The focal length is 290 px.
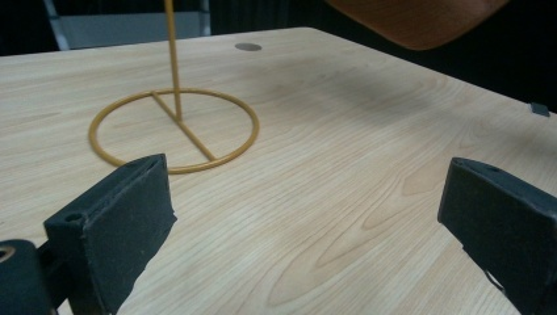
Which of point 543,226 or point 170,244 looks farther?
point 170,244

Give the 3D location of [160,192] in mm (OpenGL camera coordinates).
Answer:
(-34, -10, -83)

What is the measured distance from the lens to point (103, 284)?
60 mm

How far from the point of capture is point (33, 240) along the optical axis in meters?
0.171

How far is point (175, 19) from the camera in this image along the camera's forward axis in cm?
165.9

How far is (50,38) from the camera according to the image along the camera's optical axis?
134.2cm

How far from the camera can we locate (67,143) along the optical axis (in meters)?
0.250

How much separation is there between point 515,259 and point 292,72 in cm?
41.9

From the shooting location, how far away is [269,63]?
0.474 m

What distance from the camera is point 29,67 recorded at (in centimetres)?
36.5

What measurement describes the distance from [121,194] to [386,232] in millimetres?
187

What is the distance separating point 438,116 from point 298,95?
19.0 cm

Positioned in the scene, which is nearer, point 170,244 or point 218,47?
point 170,244

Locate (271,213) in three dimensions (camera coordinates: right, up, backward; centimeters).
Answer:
(-0.5, -4.1, -21.0)

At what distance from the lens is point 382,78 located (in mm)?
480

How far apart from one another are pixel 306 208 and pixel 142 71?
31.4 cm

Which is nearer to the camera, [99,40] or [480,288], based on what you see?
[480,288]

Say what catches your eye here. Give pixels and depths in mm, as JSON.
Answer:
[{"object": "small round grommet", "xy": [247, 46], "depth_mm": 534}]
